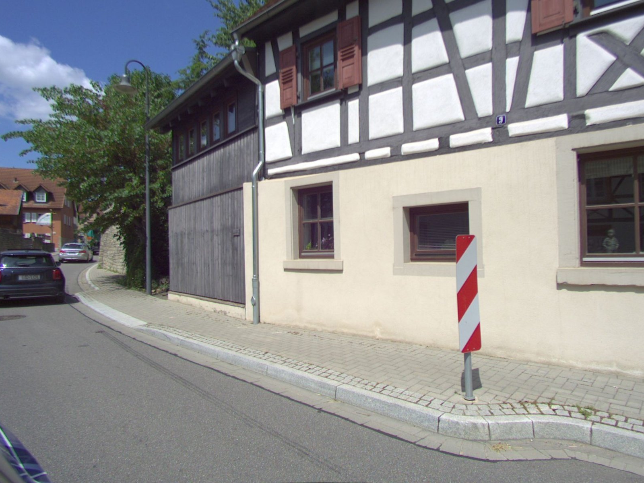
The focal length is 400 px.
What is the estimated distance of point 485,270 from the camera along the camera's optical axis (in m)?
4.19

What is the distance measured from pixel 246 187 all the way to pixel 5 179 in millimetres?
65785

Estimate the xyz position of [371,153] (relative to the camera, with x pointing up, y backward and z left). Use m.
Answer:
(1.28, -5.99, -0.74)

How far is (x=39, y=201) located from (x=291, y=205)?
203ft

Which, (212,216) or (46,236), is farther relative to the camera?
(46,236)

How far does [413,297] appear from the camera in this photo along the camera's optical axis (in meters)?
5.28

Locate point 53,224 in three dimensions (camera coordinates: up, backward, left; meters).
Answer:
(2.25, -55.46, 36.94)

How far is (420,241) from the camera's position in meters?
5.44

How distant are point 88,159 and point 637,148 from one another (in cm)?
1303

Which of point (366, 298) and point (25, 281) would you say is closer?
point (366, 298)

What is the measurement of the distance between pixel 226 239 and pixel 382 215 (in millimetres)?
3796

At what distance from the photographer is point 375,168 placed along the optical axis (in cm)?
569

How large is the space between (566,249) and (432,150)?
6.66 ft

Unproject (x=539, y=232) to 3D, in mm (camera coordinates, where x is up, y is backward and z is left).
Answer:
(100, -4371, -2380)

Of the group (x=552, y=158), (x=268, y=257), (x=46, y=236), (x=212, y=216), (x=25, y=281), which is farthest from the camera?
(x=46, y=236)

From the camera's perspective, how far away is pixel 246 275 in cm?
752

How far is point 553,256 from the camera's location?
14.0 ft

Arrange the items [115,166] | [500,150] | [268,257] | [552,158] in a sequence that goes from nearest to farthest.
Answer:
1. [552,158]
2. [500,150]
3. [268,257]
4. [115,166]

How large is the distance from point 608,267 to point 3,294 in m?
11.8

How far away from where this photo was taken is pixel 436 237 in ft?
17.5

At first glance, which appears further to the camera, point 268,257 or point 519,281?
point 268,257

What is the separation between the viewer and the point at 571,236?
4191mm

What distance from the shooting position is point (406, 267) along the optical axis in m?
5.37
